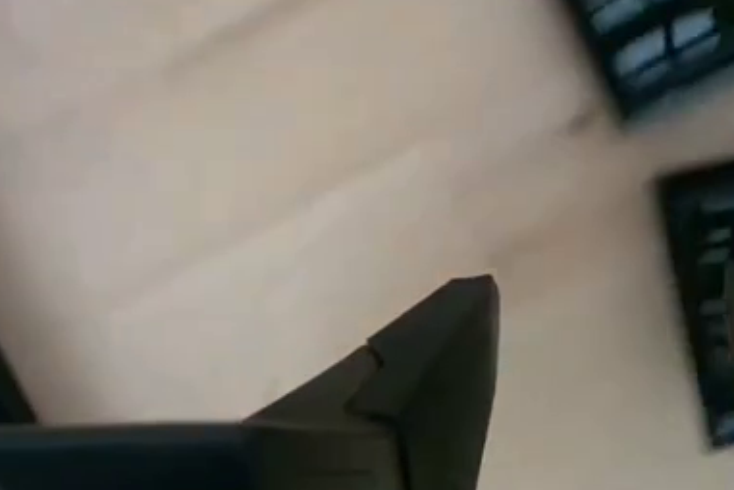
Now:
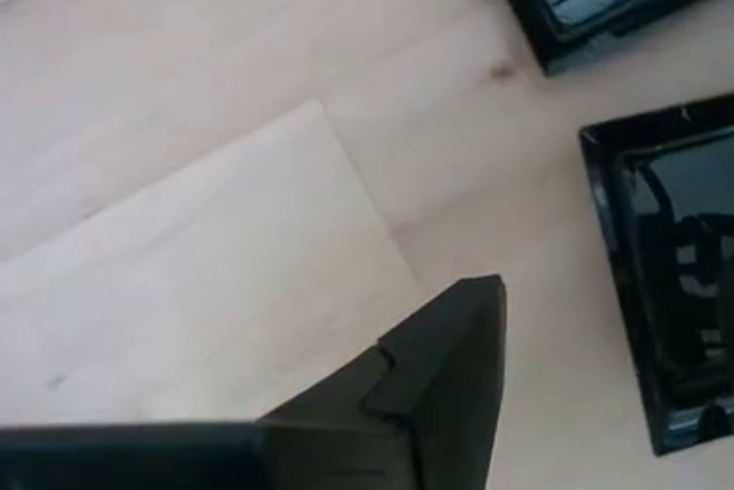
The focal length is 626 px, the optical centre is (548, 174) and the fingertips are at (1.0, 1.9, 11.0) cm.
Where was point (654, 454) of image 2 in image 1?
[701, 453]
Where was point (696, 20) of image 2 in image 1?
out of view
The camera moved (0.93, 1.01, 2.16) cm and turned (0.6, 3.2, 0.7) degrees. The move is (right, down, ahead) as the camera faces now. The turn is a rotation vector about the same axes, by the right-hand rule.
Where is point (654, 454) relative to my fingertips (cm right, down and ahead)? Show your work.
In image 1: (701, 453)
Lens distortion: small, but the parallax is too slight for a reliable depth
Depth by eye ≈ 11.9 cm
Right of the camera = (x - centre x) * depth / focal length = (654 - 548) * 11.9 / 626 = 2.0 cm
Down from the camera = (y - centre y) * depth / focal length = (454 - 174) * 11.9 / 626 = 5.3 cm
From the fingertips = (right, down, depth) - fingertips = (2.0, 5.3, 11.9) - (1.0, 1.9, 11.0) = (1.0, 3.4, 0.9) cm
Would the fingertips close on that exact spot? no
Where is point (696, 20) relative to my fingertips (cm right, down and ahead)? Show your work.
In image 1: out of view, so can't triangulate
Depth by eye ≈ 13.3 cm
Right of the camera = (x - centre x) * depth / focal length = (696 - 548) * 13.3 / 626 = 3.1 cm
Down from the camera = (y - centre y) * depth / focal length = (20 - 174) * 13.3 / 626 = -3.3 cm
From the fingertips = (right, down, depth) - fingertips = (3.1, -3.3, 13.3) - (1.0, 1.9, 11.0) = (2.1, -5.2, 2.3) cm
Would the fingertips close on that exact spot? no
